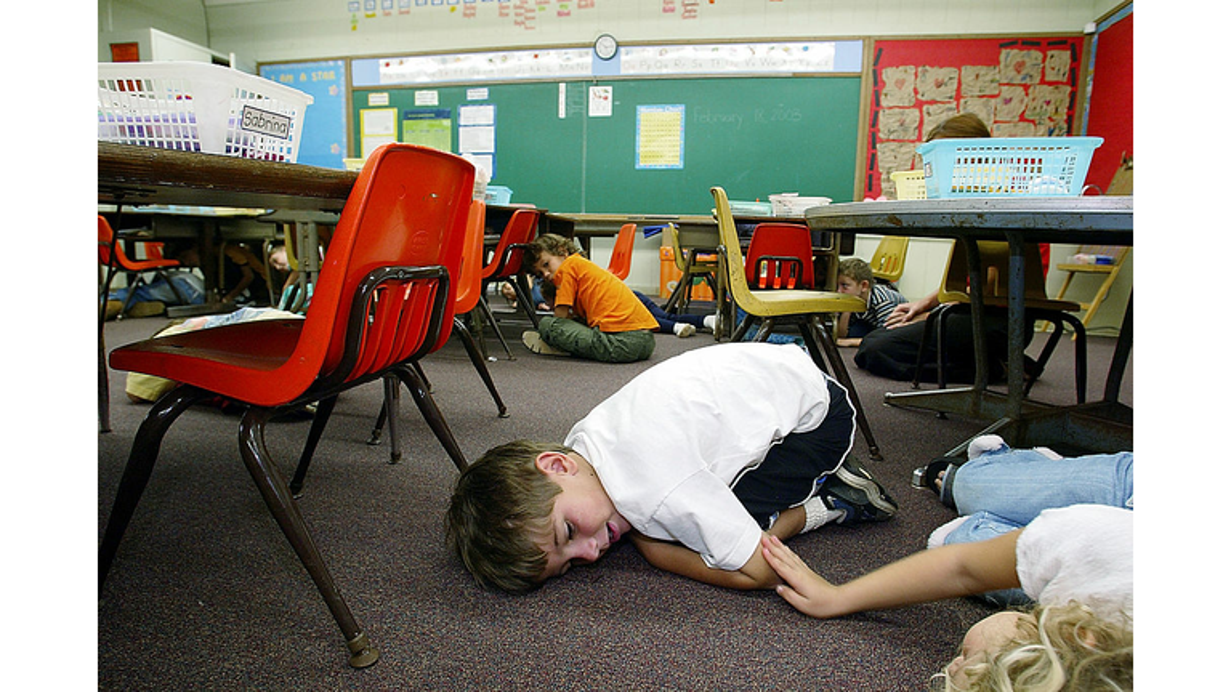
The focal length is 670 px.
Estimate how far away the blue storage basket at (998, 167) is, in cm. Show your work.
Endpoints: (915, 149), (1101, 146)
Actual size ≈ 39.8 cm
Size in the image = √((1101 − 915)² + (149 − 146)²) = 186 px
Depth = focal length × actual size / size in the image = 670 × 39.8 / 186 = 143.4 cm
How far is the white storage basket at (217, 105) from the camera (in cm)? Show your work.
Endpoints: (97, 96), (304, 119)
Actual size ≈ 30.5 cm
Size in the image = √((304 − 97)² + (119 − 96)²) = 208 px
Depth = focal length × actual size / size in the image = 670 × 30.5 / 208 = 98.2 cm
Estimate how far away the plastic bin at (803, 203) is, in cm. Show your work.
Endpoints: (769, 201), (832, 201)
Actual size ≈ 37.9 cm
Size in the image = 832 − 769 = 63 px
Depth = focal length × actual size / size in the image = 670 × 37.9 / 63 = 403.1 cm
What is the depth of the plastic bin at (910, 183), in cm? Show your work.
Endpoints: (890, 181), (926, 181)
Actual size ≈ 10.5 cm
Size in the image = 926 − 890 = 36 px
Depth = focal length × actual size / size in the image = 670 × 10.5 / 36 = 195.4 cm
